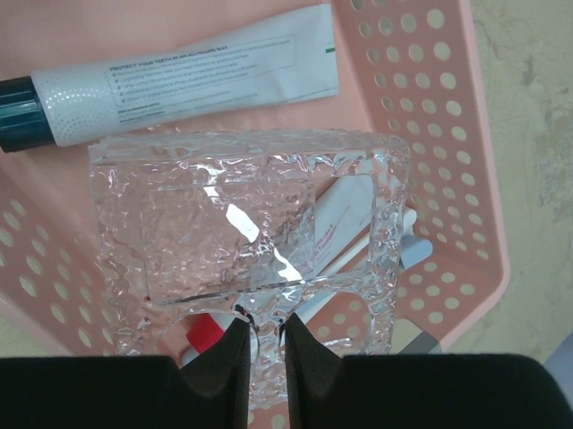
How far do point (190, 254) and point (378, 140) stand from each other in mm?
74

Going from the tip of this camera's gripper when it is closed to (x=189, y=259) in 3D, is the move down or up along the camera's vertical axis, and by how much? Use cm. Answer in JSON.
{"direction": "up", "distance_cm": 2.4}

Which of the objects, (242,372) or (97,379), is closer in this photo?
(97,379)

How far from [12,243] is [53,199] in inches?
2.08

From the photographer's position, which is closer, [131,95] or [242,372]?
[242,372]

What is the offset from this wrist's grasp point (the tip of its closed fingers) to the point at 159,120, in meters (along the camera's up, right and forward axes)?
(0.080, -0.050, 0.028)

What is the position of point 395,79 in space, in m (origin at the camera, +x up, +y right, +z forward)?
(0.075, 0.060, 0.218)

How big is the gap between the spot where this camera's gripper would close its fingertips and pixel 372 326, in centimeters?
4.2

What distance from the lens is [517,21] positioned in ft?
0.984

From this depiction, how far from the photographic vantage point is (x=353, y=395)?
3.8 cm

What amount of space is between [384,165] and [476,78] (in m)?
0.084

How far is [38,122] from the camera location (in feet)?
0.474

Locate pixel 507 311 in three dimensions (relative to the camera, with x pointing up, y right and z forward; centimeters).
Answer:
(-10.8, 24.5, 43.5)

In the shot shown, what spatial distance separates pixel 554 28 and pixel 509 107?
72 mm

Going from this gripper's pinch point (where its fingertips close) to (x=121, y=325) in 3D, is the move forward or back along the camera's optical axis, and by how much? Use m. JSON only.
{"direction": "back", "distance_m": 0.035}

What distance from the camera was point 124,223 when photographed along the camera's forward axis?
0.340ft

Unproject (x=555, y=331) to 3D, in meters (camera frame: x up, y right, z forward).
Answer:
(-0.153, 0.352, 0.512)

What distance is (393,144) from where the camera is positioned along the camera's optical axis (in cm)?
13.7

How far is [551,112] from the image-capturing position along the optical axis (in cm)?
35.7

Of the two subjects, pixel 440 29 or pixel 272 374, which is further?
pixel 440 29

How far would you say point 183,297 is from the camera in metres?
0.117

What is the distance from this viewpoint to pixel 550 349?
522 mm

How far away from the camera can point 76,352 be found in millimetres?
134

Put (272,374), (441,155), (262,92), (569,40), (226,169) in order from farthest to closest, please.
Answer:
(569,40), (441,155), (262,92), (272,374), (226,169)

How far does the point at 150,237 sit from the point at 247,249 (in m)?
0.030

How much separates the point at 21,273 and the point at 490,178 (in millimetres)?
218

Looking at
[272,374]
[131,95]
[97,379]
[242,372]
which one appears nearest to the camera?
[97,379]
